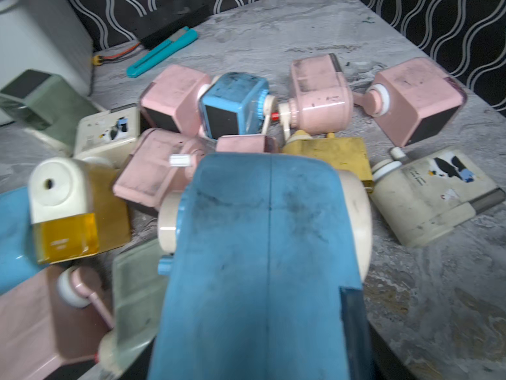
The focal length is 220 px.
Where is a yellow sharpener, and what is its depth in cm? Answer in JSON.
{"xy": [340, 152], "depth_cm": 21.6}
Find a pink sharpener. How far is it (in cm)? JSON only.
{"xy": [413, 99], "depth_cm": 23.1}
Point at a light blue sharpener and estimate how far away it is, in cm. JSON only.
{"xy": [13, 257], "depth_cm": 18.8}
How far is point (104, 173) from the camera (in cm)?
21.9
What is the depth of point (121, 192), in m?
0.207
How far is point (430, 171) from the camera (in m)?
0.202
